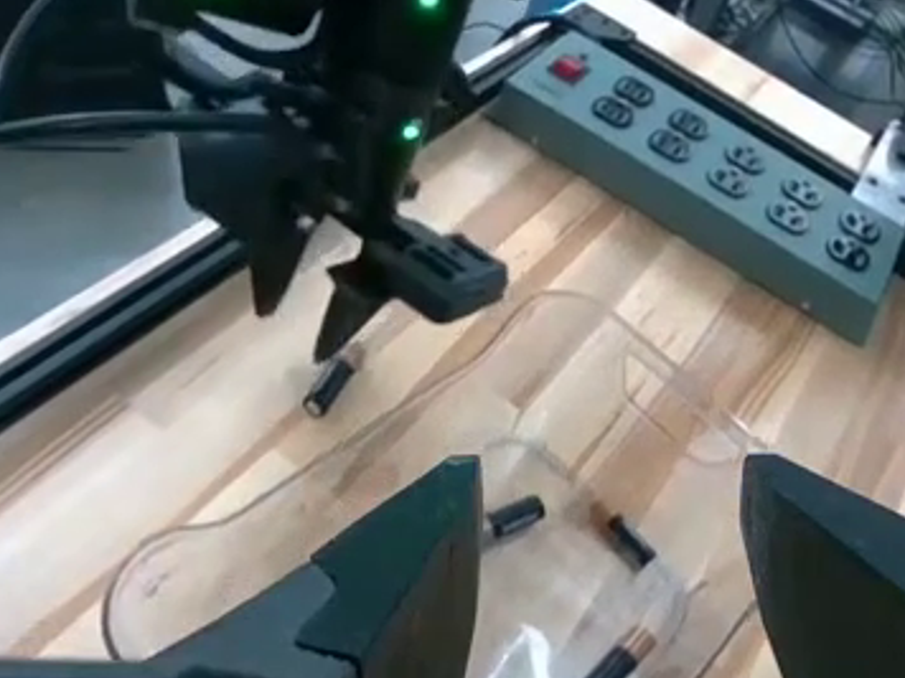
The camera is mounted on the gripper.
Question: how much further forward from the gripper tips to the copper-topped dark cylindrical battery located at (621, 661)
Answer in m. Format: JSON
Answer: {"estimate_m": 0.233}

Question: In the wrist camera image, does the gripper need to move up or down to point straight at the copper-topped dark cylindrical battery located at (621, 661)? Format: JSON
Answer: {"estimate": "down"}

